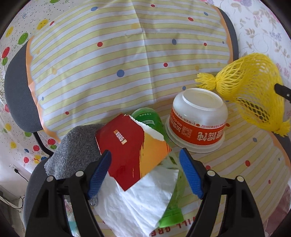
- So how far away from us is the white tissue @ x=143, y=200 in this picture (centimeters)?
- 9.5 centimeters
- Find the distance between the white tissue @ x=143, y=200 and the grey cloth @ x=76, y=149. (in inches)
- 5.8 inches
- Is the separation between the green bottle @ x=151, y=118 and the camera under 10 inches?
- yes
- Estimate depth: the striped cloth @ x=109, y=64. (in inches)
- 7.0 inches
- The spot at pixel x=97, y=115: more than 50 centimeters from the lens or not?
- no
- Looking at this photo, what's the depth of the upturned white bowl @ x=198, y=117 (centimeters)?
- 16.5 centimeters
